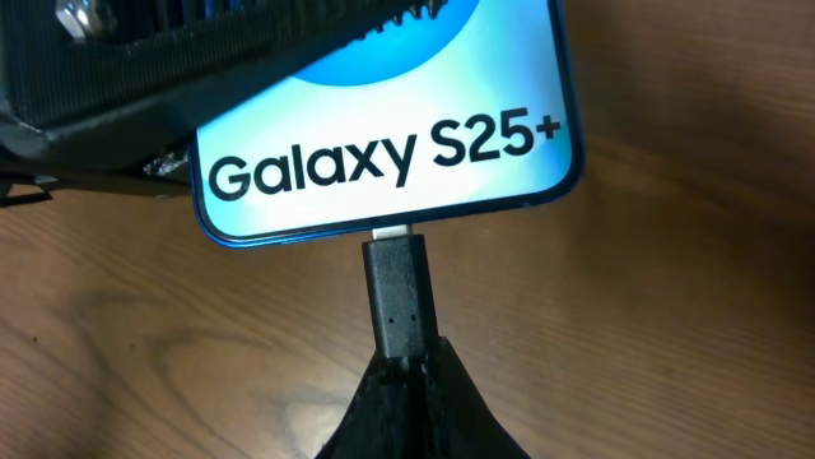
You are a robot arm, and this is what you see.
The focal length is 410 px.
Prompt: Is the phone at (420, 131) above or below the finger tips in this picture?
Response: Above

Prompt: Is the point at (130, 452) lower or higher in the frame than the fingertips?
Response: Lower

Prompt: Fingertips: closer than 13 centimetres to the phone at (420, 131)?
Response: Yes

